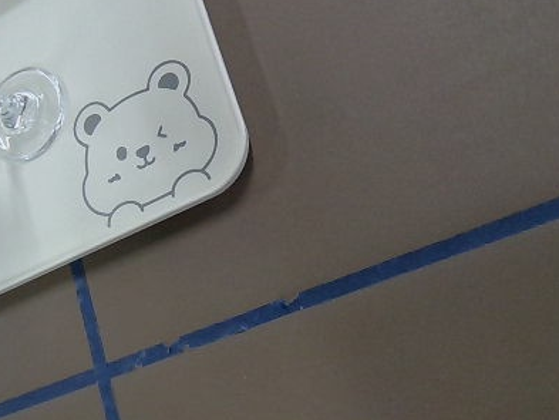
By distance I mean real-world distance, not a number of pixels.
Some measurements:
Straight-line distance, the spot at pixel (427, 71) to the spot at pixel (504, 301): thirteen centimetres.
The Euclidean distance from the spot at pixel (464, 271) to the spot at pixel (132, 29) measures twenty-seven centimetres.
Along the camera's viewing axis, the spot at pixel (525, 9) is thirty-six centimetres out.
